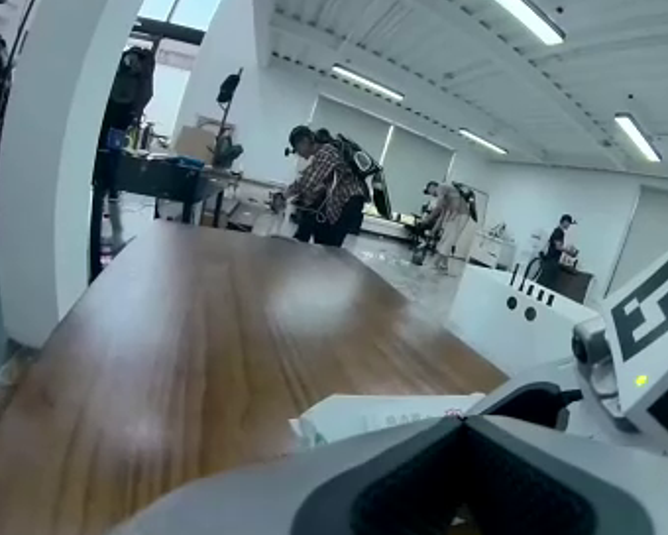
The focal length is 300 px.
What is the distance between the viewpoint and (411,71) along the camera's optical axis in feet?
12.373

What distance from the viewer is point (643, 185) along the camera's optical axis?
8.928 feet

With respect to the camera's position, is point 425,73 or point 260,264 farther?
point 425,73

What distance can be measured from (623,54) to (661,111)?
999mm

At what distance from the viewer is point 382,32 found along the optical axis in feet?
10.085

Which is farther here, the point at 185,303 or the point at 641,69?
the point at 641,69

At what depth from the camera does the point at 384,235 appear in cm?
558.1

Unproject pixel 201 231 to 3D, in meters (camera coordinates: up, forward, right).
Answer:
(0.096, 0.846, -0.364)

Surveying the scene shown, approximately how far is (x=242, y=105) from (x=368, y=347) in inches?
233.75

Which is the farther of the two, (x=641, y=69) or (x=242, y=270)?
(x=641, y=69)

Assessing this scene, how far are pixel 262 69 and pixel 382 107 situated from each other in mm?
2286

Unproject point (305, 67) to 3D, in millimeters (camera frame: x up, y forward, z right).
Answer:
(3571, 5055, -737)

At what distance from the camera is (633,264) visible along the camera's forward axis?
2871 millimetres

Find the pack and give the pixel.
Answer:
(378,423)

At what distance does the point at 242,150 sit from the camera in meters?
2.774

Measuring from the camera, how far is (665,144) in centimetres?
197.0

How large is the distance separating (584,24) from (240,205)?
16.844ft

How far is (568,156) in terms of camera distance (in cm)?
372.1
